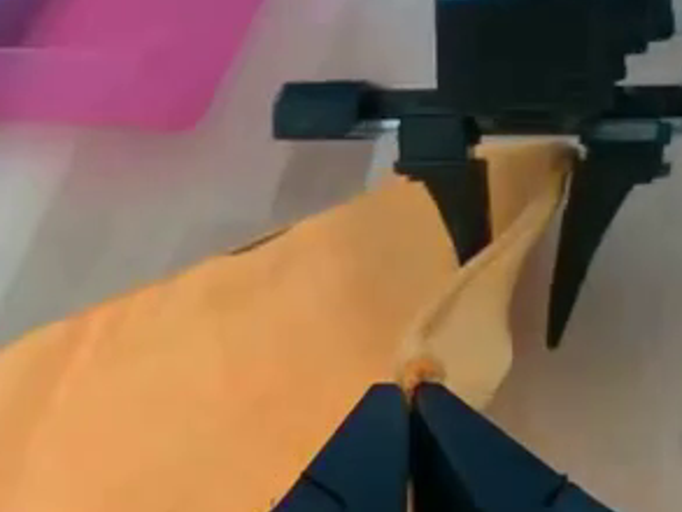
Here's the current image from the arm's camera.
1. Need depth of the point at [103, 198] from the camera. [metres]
0.433 m.
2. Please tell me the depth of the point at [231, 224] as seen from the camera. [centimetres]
39.8 cm.
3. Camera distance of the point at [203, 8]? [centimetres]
45.2 cm.
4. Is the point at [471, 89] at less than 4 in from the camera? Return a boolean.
False
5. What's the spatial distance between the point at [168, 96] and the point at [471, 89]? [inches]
9.8 in.
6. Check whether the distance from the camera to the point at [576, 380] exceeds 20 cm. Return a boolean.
True
